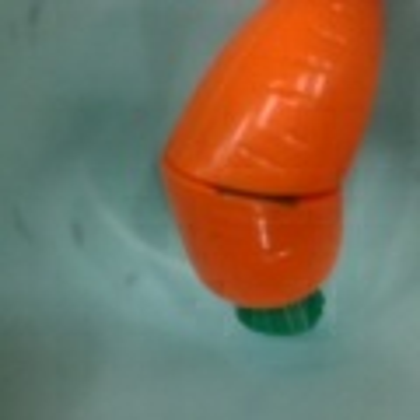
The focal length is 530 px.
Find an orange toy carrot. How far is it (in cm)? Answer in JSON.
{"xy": [257, 166], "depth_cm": 9.1}
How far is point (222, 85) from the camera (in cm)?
9.3
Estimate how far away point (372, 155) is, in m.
0.125
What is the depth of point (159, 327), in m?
0.131
